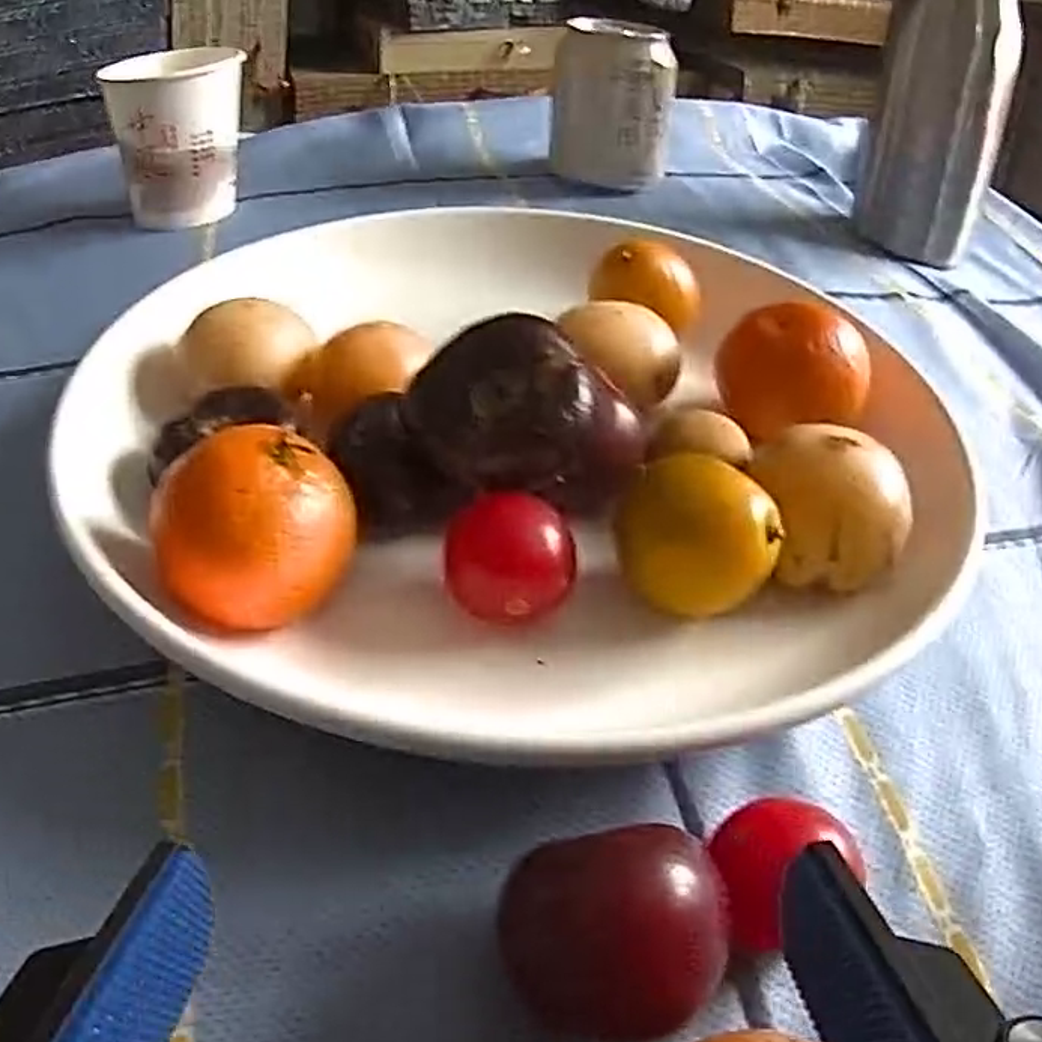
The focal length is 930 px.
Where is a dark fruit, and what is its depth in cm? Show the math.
Pixel: (611, 922)
Edge pixels: (503, 955), (726, 917)
Apparent span = √((726 − 503)² + (955 − 917)²) = 226 px
Actual span ≈ 3.7 cm
Distance = focal length × actual span ÷ apparent span = 930 × 3.7 ÷ 226 = 15.2 cm
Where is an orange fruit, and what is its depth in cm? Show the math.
Pixel: (251, 522)
Edge pixels: (231, 428), (276, 626)
Apparent span = √((276 − 231)² + (626 − 428)²) = 203 px
Actual span ≈ 4.4 cm
Distance = focal length × actual span ÷ apparent span = 930 × 4.4 ÷ 203 = 20.2 cm
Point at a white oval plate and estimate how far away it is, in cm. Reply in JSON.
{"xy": [611, 678], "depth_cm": 20.6}
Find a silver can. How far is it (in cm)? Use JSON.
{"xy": [611, 95], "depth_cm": 41.8}
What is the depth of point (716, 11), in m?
1.079
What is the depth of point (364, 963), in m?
0.166
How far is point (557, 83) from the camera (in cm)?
43.2
